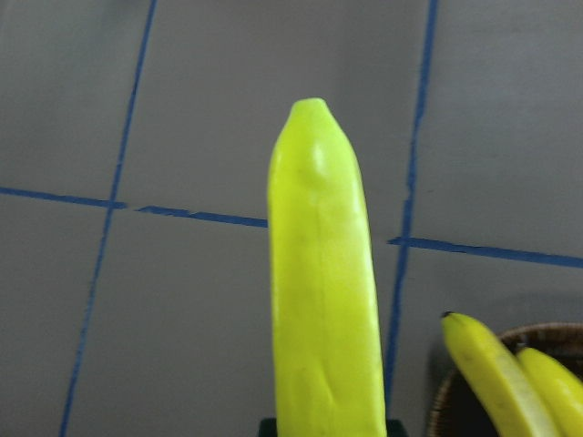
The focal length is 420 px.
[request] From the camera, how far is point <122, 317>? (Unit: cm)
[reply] around 55.2 cm
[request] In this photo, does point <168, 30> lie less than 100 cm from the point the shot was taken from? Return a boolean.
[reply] true
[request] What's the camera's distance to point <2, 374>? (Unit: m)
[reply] around 0.608 m
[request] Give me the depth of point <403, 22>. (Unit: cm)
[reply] around 48.4 cm
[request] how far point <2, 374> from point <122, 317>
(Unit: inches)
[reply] around 9.0 in
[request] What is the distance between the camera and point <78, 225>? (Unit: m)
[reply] around 0.602 m
